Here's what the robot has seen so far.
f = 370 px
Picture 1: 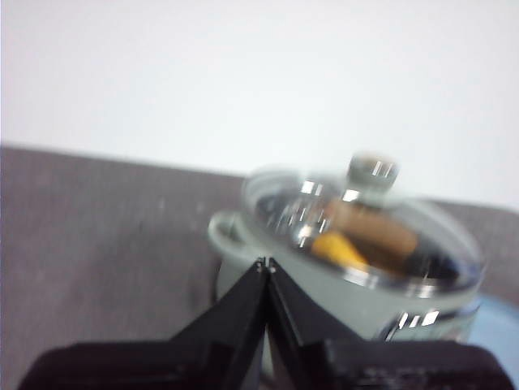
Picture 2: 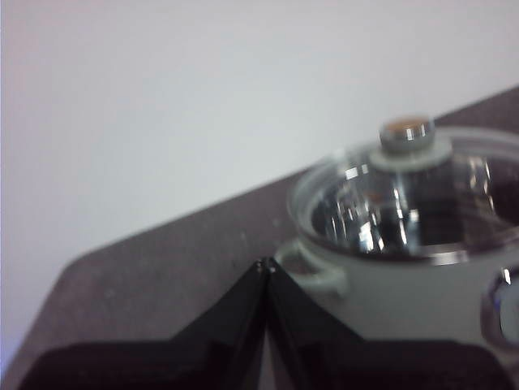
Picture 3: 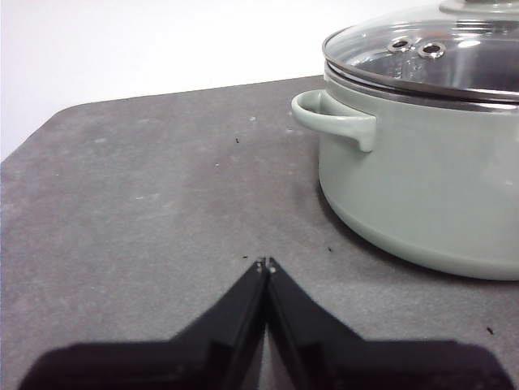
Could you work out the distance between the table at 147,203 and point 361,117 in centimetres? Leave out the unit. 25.5
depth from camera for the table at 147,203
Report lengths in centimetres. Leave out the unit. 39.8
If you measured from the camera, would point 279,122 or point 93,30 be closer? point 279,122
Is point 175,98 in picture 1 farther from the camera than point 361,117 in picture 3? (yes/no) Yes.
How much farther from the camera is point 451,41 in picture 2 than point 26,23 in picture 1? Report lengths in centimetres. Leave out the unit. 20.7
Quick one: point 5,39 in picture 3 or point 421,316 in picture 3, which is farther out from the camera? point 5,39 in picture 3
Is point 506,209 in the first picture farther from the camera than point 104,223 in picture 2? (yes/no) Yes.
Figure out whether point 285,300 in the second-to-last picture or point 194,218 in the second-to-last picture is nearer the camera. point 285,300 in the second-to-last picture
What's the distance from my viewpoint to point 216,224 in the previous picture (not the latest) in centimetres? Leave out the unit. 71.4
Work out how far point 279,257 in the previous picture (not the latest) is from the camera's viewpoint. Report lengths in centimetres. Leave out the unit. 32.3
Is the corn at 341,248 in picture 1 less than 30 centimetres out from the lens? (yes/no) No.
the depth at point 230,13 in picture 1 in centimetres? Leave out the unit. 70.6
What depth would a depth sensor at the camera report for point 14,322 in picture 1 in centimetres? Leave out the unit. 33.4
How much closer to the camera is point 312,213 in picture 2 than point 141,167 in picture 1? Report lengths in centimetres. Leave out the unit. 44.4
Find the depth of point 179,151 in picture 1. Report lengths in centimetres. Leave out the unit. 81.4
